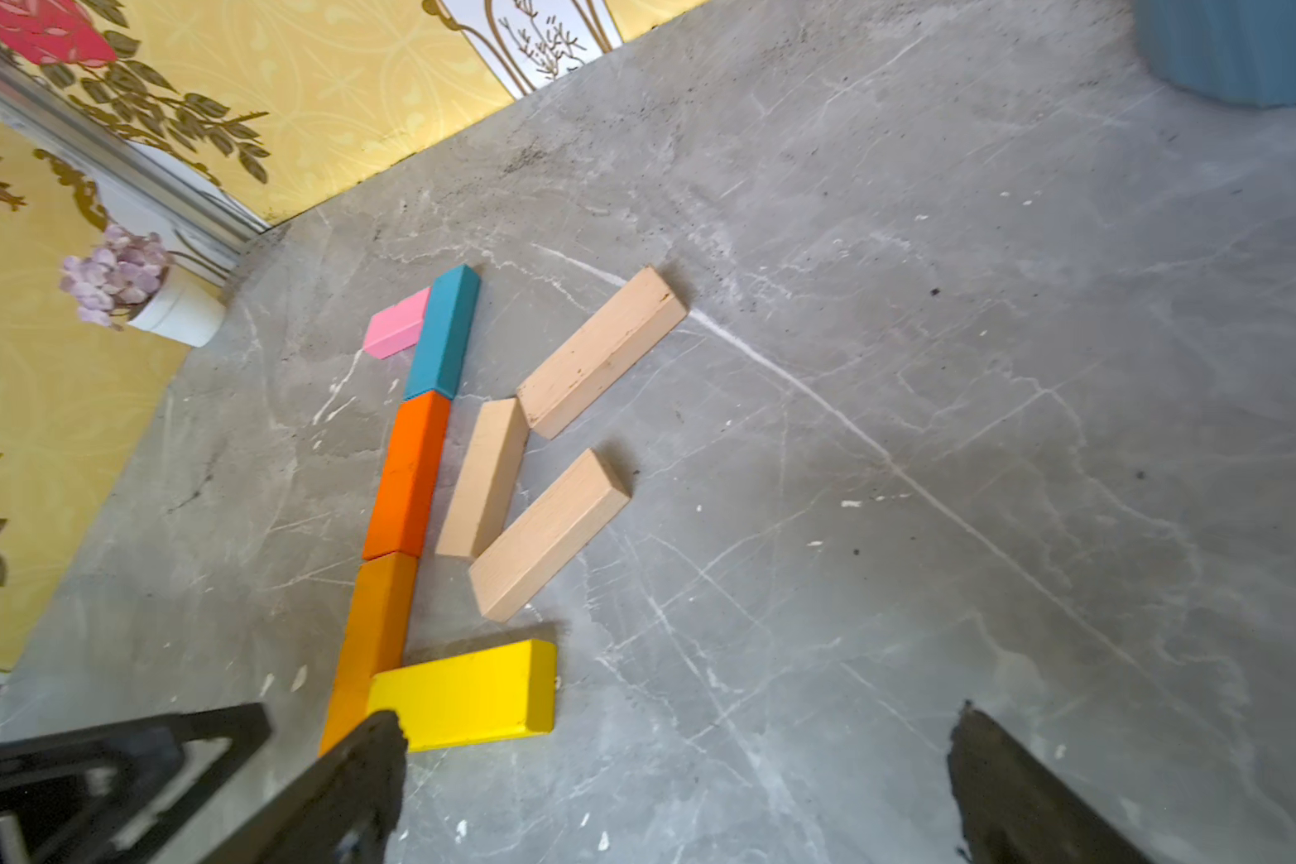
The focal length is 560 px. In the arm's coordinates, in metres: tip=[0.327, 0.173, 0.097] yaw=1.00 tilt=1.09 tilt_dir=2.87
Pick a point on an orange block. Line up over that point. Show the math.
Orange block: pixel (400, 515)
Spot straight below the gripper: (822, 767)
Error right in the picture ~ -0.201 m
Error up in the picture ~ 0.106 m
Picture right, in the arm's axes = (cos(yaw), sin(yaw)) = (cos(1.00), sin(1.00)) = (0.540, 0.841)
Picture up, in the arm's axes = (-sin(yaw), cos(yaw)) = (-0.841, 0.540)
Move = error right * picture right + error up * picture up = -0.201 * (0.540, 0.841) + 0.106 * (-0.841, 0.540) = (-0.198, -0.112) m
Goal = tip + move = (0.327, 0.173) + (-0.198, -0.112) = (0.129, 0.061) m
Distance to move = sqrt((-0.198)**2 + (-0.112)**2) = 0.227 m
Already lined up (within 0.02 m)? 0.227 >= 0.02, so no
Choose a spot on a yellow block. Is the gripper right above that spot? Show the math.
Yellow block: pixel (477, 698)
Spot straight below the gripper: (822, 767)
Error right in the picture ~ -0.125 m
Error up in the picture ~ 0.021 m
Picture right, in the arm's axes = (cos(yaw), sin(yaw)) = (cos(1.00), sin(1.00)) = (0.540, 0.841)
Picture up, in the arm's axes = (-sin(yaw), cos(yaw)) = (-0.841, 0.540)
Move = error right * picture right + error up * picture up = -0.125 * (0.540, 0.841) + 0.021 * (-0.841, 0.540) = (-0.085, -0.094) m
Goal = tip + move = (0.327, 0.173) + (-0.085, -0.094) = (0.242, 0.079) m
Distance to move = sqrt((-0.085)**2 + (-0.094)**2) = 0.127 m
Lined up (within 0.02 m)? 0.127 >= 0.02, so no
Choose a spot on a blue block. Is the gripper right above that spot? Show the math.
Blue block: pixel (450, 308)
Spot straight below the gripper: (822, 767)
Error right in the picture ~ -0.197 m
Error up in the picture ~ 0.234 m
Picture right, in the arm's axes = (cos(yaw), sin(yaw)) = (cos(1.00), sin(1.00)) = (0.540, 0.841)
Picture up, in the arm's axes = (-sin(yaw), cos(yaw)) = (-0.841, 0.540)
Move = error right * picture right + error up * picture up = -0.197 * (0.540, 0.841) + 0.234 * (-0.841, 0.540) = (-0.303, -0.039) m
Goal = tip + move = (0.327, 0.173) + (-0.303, -0.039) = (0.024, 0.134) m
Distance to move = sqrt((-0.303)**2 + (-0.039)**2) = 0.305 m
Lined up (within 0.02 m)? 0.305 >= 0.02, so no
